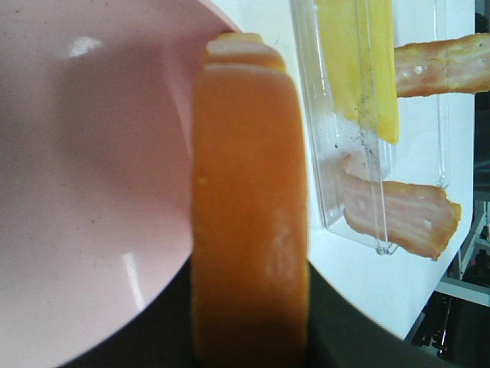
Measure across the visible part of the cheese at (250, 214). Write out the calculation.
Physical size ≈ 2.1 cm
Opposite edges: (192, 214), (306, 214)
Size in the image = 306 - 192 = 114 px
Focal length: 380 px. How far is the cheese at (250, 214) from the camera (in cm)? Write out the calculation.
Depth = focal length × physical size / size in the image = 380 × 2.1 / 114 = 7.0 cm
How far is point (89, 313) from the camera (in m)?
0.154
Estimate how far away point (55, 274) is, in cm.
14.3
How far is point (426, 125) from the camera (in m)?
0.348
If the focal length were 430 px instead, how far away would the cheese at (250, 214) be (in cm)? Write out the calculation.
Depth = focal length × physical size / size in the image = 430 × 2.1 / 114 = 7.9 cm
